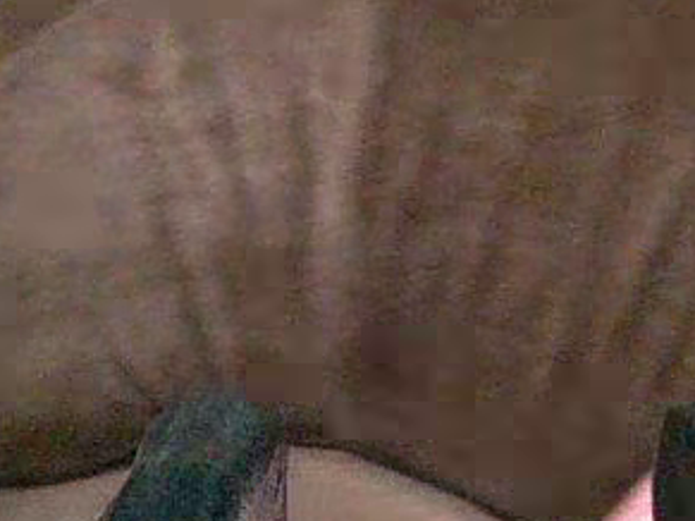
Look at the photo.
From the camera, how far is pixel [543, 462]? approx. 0.575 m
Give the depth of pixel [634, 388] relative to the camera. approx. 0.537 m
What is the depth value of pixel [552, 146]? approx. 0.558 m
